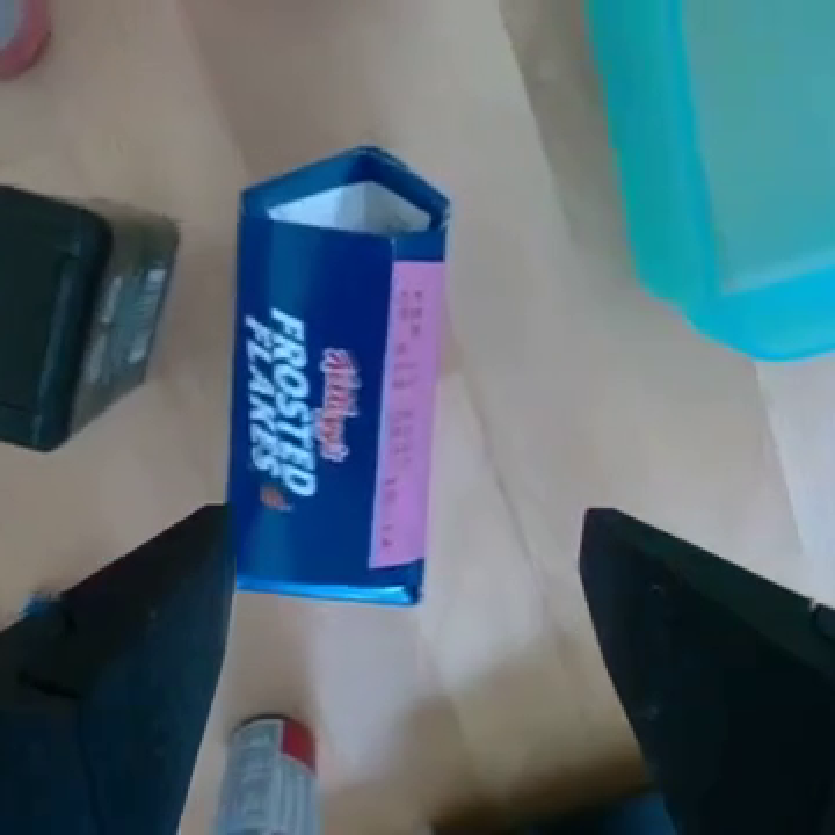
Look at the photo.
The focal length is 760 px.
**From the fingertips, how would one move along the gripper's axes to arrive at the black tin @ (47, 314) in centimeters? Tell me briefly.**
7.7 cm left, 1.7 cm up and 7.0 cm forward.

